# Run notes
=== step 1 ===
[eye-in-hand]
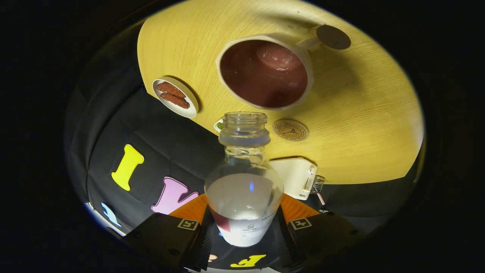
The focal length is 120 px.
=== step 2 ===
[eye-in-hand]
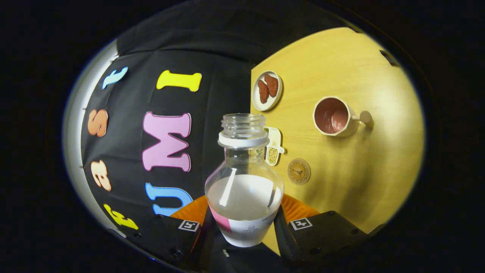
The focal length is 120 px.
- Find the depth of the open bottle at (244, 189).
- Along the camera's viewing axis, the open bottle at (244, 189) is 7.7 cm out.
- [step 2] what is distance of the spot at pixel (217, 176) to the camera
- The spot at pixel (217, 176) is at a depth of 8.7 cm.
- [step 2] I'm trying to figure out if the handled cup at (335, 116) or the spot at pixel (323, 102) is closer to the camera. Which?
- The handled cup at (335, 116) and the spot at pixel (323, 102) differ in depth, and the closer of them is the spot at pixel (323, 102).
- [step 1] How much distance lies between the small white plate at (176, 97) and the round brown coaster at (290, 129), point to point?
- A string stretched from the small white plate at (176, 97) to the round brown coaster at (290, 129) would measure 37.7 cm.
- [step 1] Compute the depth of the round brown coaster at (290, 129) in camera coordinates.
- The range from the camera to the round brown coaster at (290, 129) is 32.0 cm.
